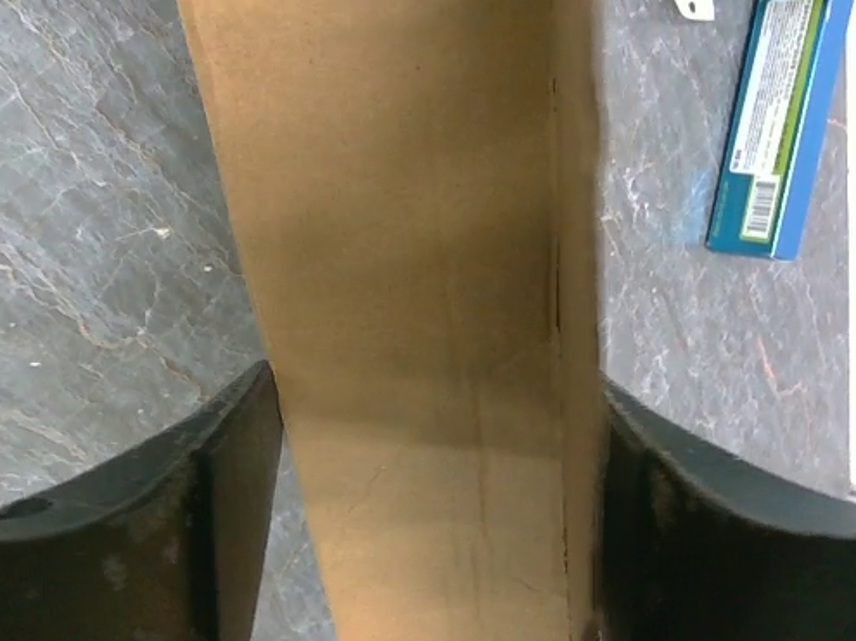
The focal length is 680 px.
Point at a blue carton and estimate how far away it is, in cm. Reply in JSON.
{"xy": [803, 14], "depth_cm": 44.7}
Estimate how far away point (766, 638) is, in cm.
6.2
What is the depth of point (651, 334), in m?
0.47
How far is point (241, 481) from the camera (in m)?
0.11
